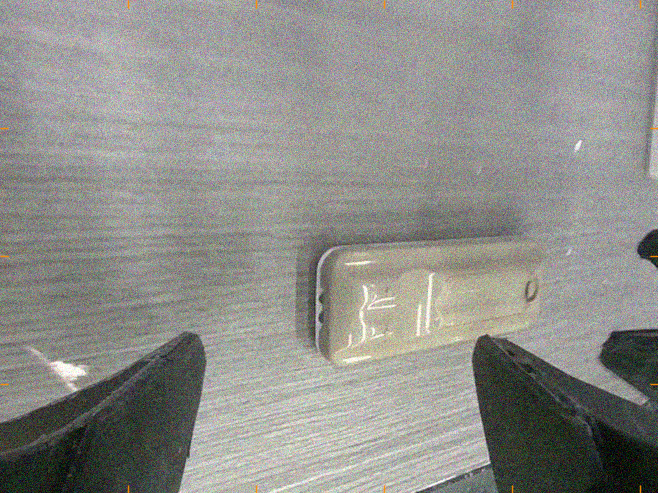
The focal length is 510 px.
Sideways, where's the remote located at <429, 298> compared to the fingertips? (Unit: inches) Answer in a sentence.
That's 1.4 inches to the right.
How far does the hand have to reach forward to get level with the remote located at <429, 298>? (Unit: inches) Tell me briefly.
Close to 2.3 inches.
